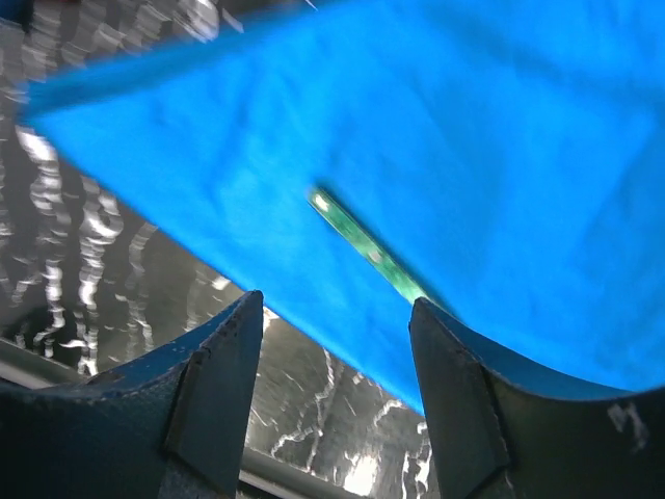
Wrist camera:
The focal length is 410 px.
distance the surface at (253, 100) and the surface at (331, 318)
No need to be exact.
0.15 m
Could you tell me how far apart the surface at (133, 53) and the surface at (539, 482) really are? No need to be exact.
0.32 m
depth from camera for the surface at (263, 117)
No need to be exact.
0.26 m
How much is the distance from the surface at (27, 361) to the surface at (263, 117)? No need to be exact.
0.30 m
What's the depth of the surface at (331, 318) in this frame? No need to be exact.
0.27 m
